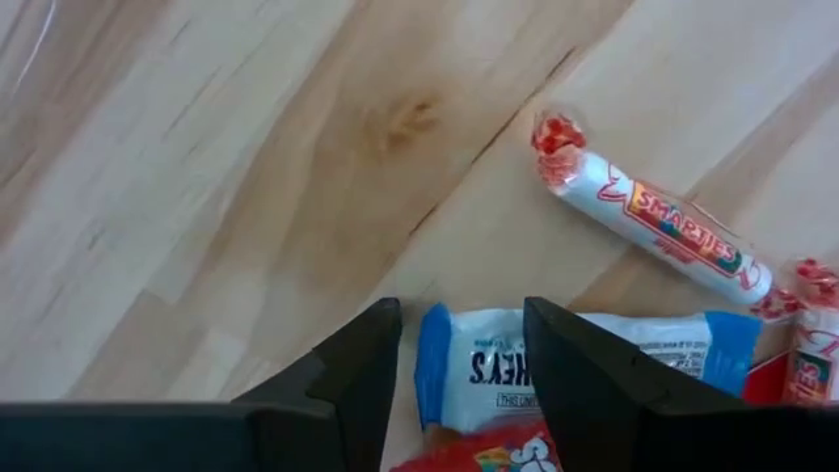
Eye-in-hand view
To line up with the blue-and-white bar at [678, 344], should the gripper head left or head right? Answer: right
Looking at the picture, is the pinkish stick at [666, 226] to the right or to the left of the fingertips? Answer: right
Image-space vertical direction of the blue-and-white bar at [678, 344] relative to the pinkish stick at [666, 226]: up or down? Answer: down
